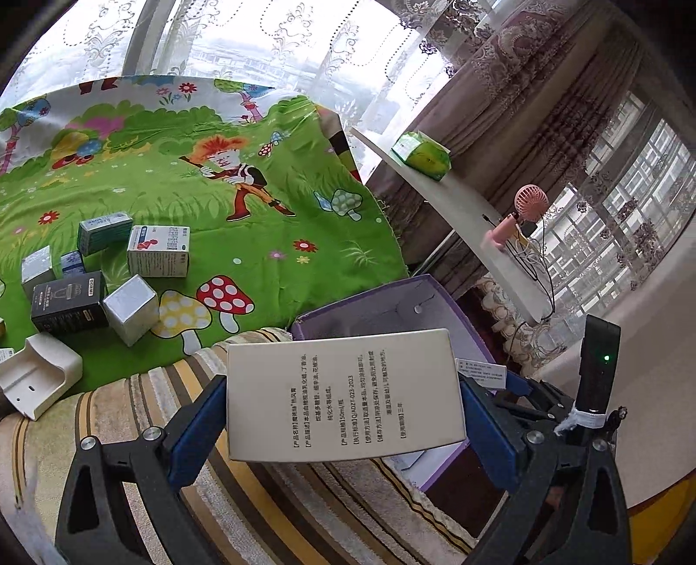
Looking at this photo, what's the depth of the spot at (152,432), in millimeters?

64

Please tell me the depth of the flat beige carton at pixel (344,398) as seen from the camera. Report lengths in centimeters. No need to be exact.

10

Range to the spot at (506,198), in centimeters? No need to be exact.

117

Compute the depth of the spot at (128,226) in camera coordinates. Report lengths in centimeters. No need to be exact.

23

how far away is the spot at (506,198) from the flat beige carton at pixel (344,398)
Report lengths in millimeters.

1505

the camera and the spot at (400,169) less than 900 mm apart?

yes

